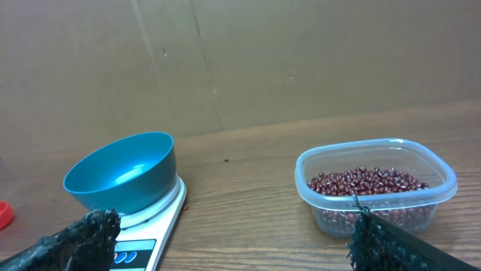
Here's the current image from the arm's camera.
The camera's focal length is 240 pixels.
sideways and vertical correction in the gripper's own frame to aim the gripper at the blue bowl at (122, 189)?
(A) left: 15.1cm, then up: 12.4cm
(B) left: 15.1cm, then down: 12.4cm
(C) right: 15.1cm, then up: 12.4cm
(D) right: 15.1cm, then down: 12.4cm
B
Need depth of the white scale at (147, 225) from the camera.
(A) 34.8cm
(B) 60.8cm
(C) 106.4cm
A
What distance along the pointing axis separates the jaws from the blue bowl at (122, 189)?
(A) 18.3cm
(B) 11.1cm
A
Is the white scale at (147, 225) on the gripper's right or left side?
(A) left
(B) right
A
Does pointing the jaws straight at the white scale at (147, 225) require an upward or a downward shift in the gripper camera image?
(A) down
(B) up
A
